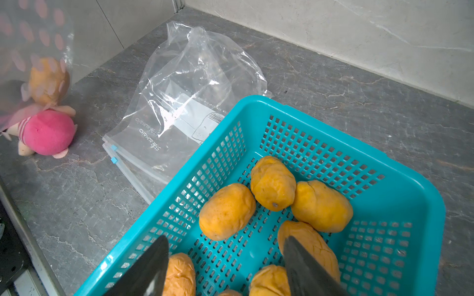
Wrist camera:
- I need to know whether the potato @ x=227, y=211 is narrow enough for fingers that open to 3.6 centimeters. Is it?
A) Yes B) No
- B
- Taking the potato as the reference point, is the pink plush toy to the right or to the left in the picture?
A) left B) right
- A
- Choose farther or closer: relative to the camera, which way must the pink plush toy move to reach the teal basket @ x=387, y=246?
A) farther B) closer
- B
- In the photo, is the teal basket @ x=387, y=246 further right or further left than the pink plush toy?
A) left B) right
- B
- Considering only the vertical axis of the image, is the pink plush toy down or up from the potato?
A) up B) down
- A
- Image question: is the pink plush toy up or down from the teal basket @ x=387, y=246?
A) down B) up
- B
